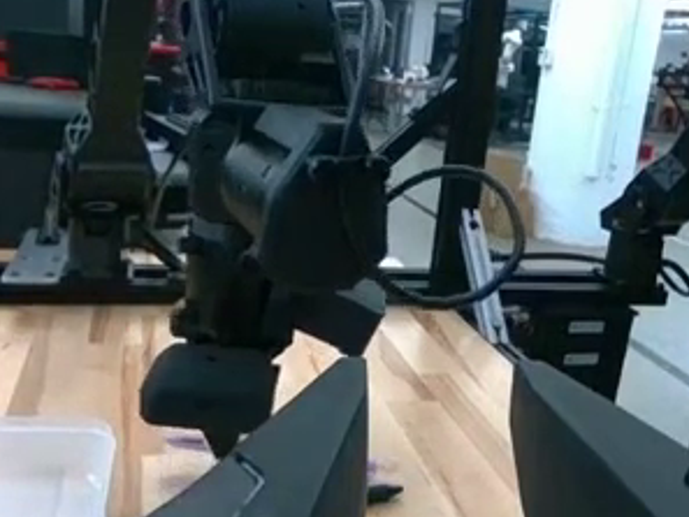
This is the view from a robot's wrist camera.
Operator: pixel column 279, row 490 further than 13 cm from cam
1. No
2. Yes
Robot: 1
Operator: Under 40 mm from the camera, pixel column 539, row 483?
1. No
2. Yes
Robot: 1
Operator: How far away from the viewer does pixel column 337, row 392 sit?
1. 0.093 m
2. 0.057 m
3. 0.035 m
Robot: 1
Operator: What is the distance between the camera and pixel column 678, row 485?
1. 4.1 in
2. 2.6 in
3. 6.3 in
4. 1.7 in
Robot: 2
